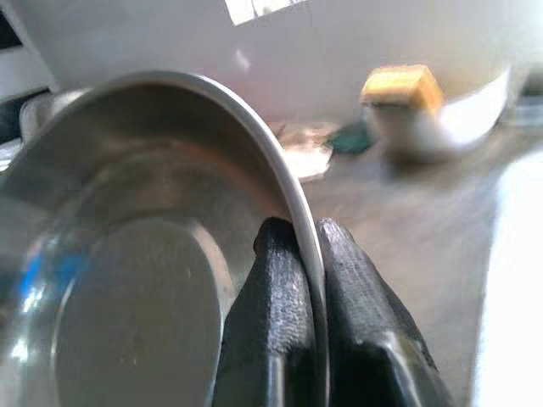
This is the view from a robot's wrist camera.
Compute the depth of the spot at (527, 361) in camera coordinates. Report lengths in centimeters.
Estimated at 16.3 cm.
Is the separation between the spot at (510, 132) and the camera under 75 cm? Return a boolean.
true
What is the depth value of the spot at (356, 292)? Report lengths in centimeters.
It's 6.4 cm away.
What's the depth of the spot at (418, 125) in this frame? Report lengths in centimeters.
It's 34.2 cm away.
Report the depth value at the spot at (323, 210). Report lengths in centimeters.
It's roughly 34.3 cm from the lens.
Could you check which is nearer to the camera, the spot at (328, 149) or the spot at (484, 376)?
The spot at (484, 376) is the nearer one.
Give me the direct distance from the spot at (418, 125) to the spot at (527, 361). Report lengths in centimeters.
Best guess: 23.5 cm.
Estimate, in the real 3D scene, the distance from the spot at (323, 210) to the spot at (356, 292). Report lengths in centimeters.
Close to 28.1 cm.
